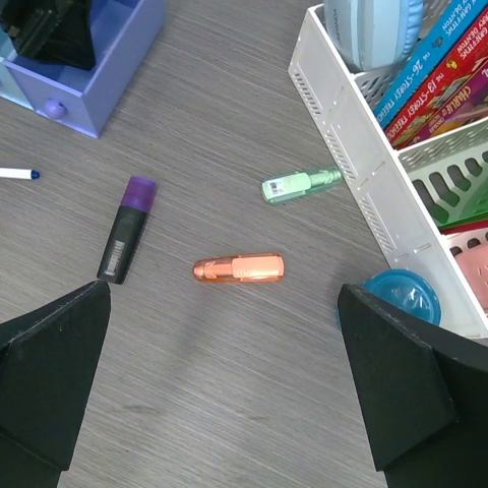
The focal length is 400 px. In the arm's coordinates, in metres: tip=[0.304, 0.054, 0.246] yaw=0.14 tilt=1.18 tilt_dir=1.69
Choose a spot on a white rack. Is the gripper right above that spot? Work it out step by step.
White rack: pixel (380, 173)
Going straight down, the gripper lands at: (208, 337)
Offset right in the image: about 0.149 m
Offset up in the image: about 0.141 m
Image right, in the arm's axes = (cos(yaw), sin(yaw)) = (cos(0.14), sin(0.14)) = (0.990, 0.140)
Image up, in the arm's axes = (-sin(yaw), cos(yaw)) = (-0.140, 0.990)
Move = offset right * image right + offset up * image up = 0.149 * (0.990, 0.140) + 0.141 * (-0.140, 0.990) = (0.128, 0.160) m
Goal = tip + move = (0.304, 0.054) + (0.128, 0.160) = (0.432, 0.214) m
Length of the move = sqrt(0.128^2 + 0.160^2) = 0.205 m
Lined up (within 0.02 m)? 0.205 >= 0.02, so no
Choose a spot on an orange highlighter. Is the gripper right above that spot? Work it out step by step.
Orange highlighter: pixel (264, 266)
Going straight down, the gripper lands at: (208, 337)
Offset right in the image: about 0.051 m
Offset up in the image: about 0.064 m
Image right, in the arm's axes = (cos(yaw), sin(yaw)) = (cos(0.14), sin(0.14)) = (0.990, 0.140)
Image up, in the arm's axes = (-sin(yaw), cos(yaw)) = (-0.140, 0.990)
Move = offset right * image right + offset up * image up = 0.051 * (0.990, 0.140) + 0.064 * (-0.140, 0.990) = (0.042, 0.071) m
Goal = tip + move = (0.304, 0.054) + (0.042, 0.071) = (0.346, 0.125) m
Length of the move = sqrt(0.042^2 + 0.071^2) = 0.082 m
Lined up (within 0.02 m)? 0.082 >= 0.02, so no
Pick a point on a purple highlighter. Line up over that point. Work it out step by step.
Purple highlighter: pixel (138, 197)
Going straight down, the gripper lands at: (208, 337)
Offset right in the image: about -0.070 m
Offset up in the image: about 0.128 m
Image right, in the arm's axes = (cos(yaw), sin(yaw)) = (cos(0.14), sin(0.14)) = (0.990, 0.140)
Image up, in the arm's axes = (-sin(yaw), cos(yaw)) = (-0.140, 0.990)
Move = offset right * image right + offset up * image up = -0.070 * (0.990, 0.140) + 0.128 * (-0.140, 0.990) = (-0.087, 0.117) m
Goal = tip + move = (0.304, 0.054) + (-0.087, 0.117) = (0.217, 0.171) m
Length of the move = sqrt((-0.087)^2 + 0.117^2) = 0.146 m
Lined up before the move (within 0.02 m)? 0.146 >= 0.02, so no
